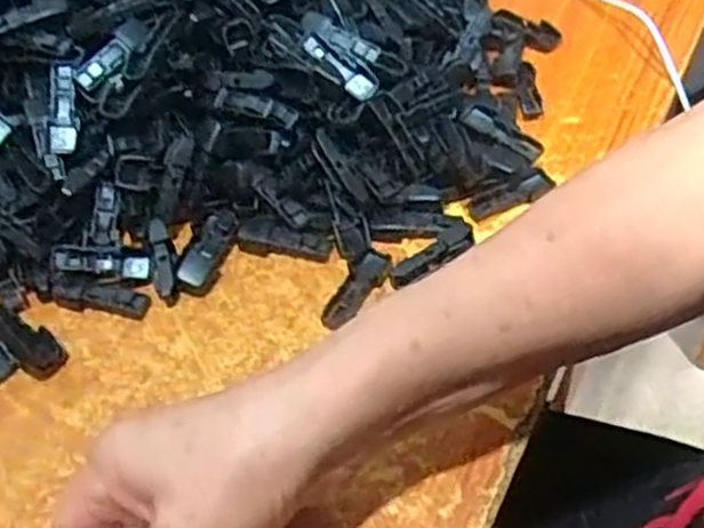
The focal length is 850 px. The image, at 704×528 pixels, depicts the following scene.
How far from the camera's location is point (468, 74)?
51.0cm

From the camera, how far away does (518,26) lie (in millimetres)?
556

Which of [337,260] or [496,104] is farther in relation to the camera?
[496,104]

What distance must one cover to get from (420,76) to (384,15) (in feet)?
0.178

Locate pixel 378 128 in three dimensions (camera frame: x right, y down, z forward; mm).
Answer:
(15, -75, 469)

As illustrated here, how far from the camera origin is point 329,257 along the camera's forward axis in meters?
0.457

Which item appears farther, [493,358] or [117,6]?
[117,6]

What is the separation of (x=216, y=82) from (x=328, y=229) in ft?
0.344

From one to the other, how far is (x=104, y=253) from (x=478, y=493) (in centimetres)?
22.8

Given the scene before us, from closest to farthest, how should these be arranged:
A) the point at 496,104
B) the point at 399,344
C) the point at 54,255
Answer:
the point at 399,344 < the point at 54,255 < the point at 496,104

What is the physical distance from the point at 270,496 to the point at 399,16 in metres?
0.330

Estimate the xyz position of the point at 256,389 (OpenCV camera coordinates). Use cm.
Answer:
(-3.4, 4.5, 31.1)

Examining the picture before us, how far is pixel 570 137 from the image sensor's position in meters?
0.500

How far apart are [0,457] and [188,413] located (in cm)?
13.6

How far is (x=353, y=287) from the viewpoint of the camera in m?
0.435

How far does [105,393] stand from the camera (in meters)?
0.417

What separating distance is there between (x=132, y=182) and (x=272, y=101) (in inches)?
3.50

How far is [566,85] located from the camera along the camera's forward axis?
52.8 cm

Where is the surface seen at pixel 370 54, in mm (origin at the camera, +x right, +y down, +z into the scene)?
(11, -122, 487)

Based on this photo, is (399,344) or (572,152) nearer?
(399,344)

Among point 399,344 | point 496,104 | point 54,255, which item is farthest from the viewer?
point 496,104

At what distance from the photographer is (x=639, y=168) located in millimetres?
325

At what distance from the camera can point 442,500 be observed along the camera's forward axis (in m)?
0.369
